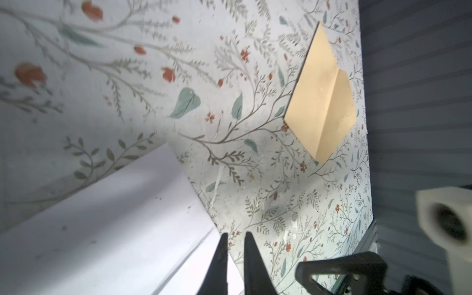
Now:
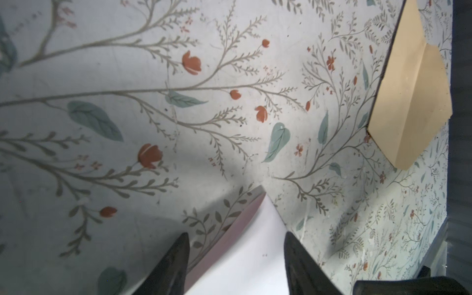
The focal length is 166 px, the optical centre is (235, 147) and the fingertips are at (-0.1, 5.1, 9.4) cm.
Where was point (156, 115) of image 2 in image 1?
[44, 40]
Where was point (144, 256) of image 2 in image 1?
[7, 171]
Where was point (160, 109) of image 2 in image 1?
[50, 37]
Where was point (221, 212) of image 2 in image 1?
[114, 150]
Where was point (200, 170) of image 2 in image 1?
[92, 104]
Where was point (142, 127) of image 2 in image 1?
[25, 46]
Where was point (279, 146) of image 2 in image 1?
[188, 108]
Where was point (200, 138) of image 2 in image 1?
[96, 76]
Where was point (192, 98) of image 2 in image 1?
[90, 39]
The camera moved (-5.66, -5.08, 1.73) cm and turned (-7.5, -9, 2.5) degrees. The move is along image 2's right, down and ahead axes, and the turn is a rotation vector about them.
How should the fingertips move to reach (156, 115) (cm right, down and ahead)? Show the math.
Match in image 1: (44, 40)
Lens distortion: small, but non-square pixels can throw off triangulation
Estimated depth ≈ 8.7 cm
Right of the camera = (x − centre x) × depth ÷ focal length = (156 − 235) × 8.7 ÷ 166 = -4.1 cm
Down from the camera = (y − centre y) × depth ÷ focal length = (115 − 147) × 8.7 ÷ 166 = -1.7 cm
From the fingertips = (right, down, depth) − fingertips = (-4.1, -1.7, 8.7) − (-0.1, 5.1, 9.4) = (-4.0, -6.8, -0.7) cm
Between the fingers? no
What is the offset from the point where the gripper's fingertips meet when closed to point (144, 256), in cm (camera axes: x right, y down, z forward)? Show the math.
Match in image 1: (7, 171)
Lens distortion: small
Without the rotation = (7, 171) rotated by (7.5, 9, -2.5) degrees = (72, 155)
Shift in y = 155 − 256 = -101 px
Pixels from centre = 155 − 147 = 8 px
Depth = (focal length × move down − pixels from centre × move ahead) ÷ shift = (166 × (-5.08) − 8 × 1.73) ÷ (-101) = (-843.28 − 13.84) ÷ (-101) = -857.12 ÷ (-101) = 8.5 cm
Right of the camera ≈ -4.7 cm
Down from the camera ≈ 5.2 cm
From the fingertips = (right, down, depth) − fingertips = (-4.7, 5.2, 8.5) − (-0.1, 5.1, 9.4) = (-4.6, 0.1, -0.9) cm
Between the fingers? maybe
